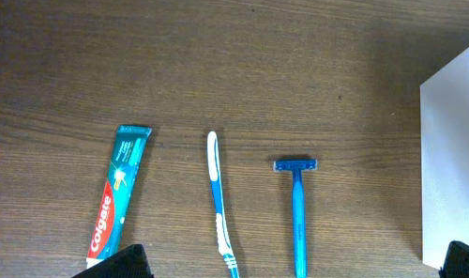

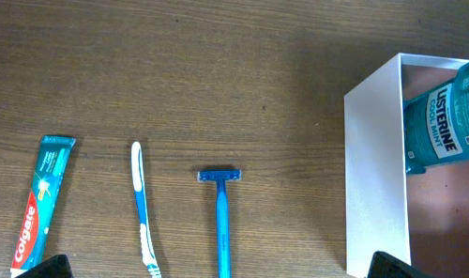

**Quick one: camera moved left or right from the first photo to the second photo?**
right

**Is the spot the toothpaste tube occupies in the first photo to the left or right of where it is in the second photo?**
right

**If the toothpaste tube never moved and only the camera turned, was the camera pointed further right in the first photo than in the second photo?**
no

